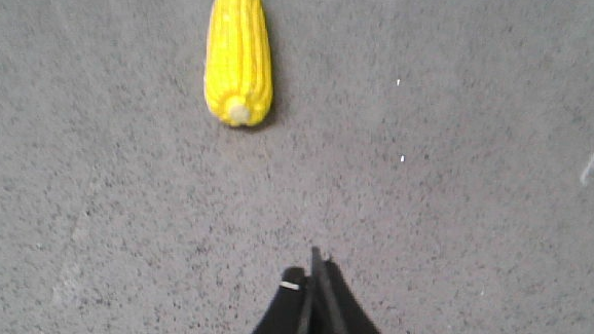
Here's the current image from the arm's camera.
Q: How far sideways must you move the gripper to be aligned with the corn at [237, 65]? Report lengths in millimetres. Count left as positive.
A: 53
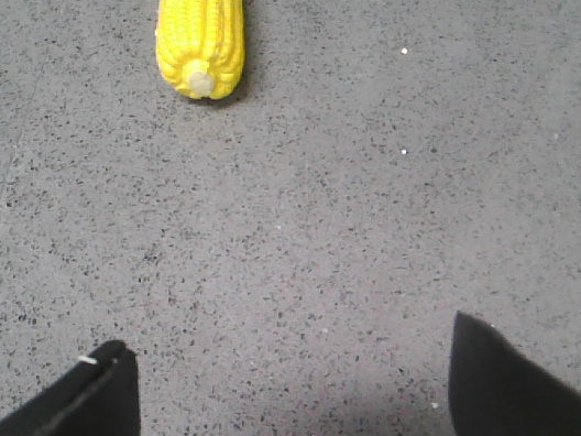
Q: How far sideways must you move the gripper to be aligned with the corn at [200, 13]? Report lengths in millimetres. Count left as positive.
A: 52
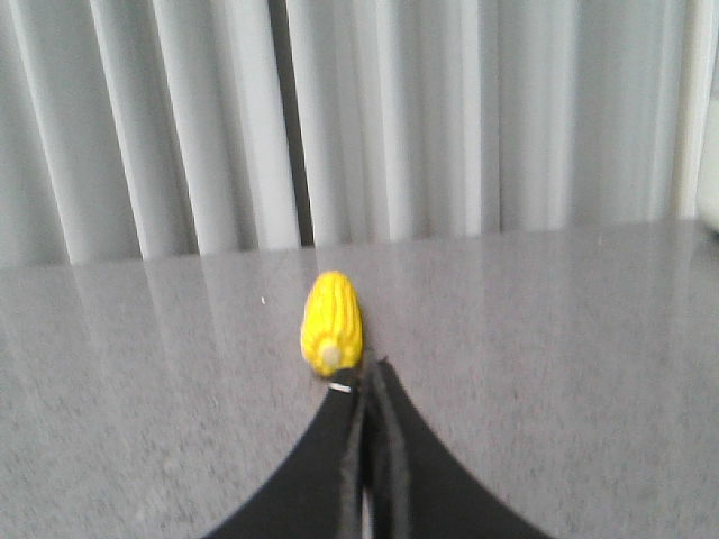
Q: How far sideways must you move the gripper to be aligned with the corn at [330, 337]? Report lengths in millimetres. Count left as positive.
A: 24
